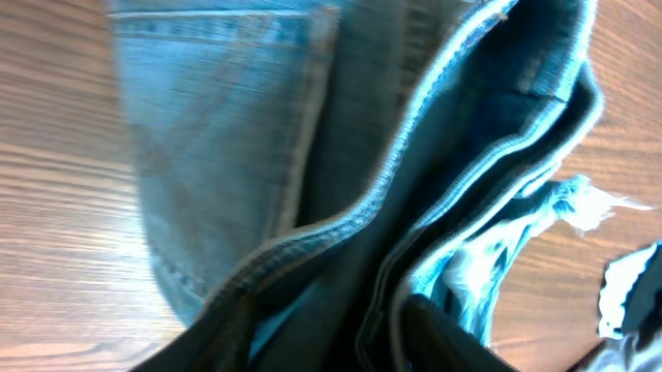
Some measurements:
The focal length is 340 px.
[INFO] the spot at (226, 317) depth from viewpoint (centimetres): 7
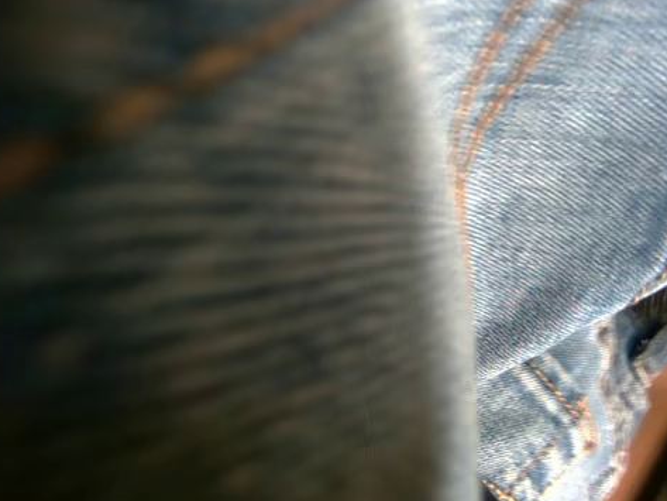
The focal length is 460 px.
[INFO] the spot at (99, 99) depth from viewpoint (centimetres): 7
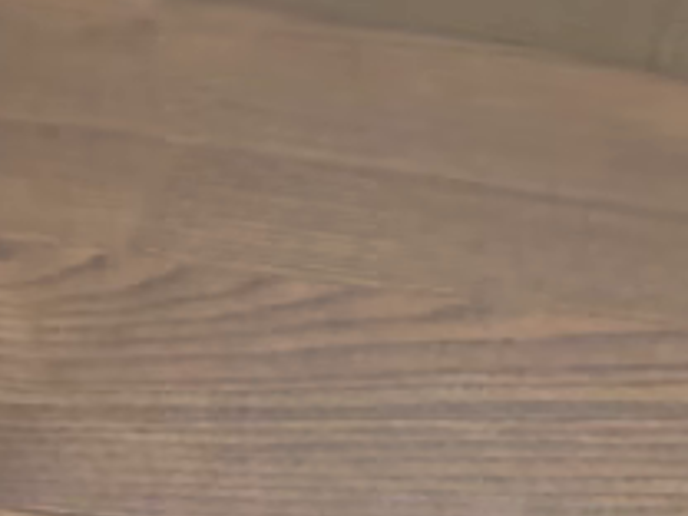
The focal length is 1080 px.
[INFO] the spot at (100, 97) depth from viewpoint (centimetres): 49
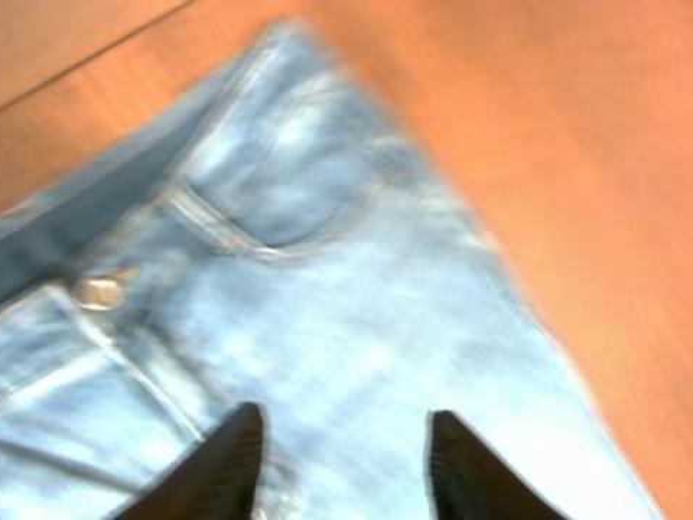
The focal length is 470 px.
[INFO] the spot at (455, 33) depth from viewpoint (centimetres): 32
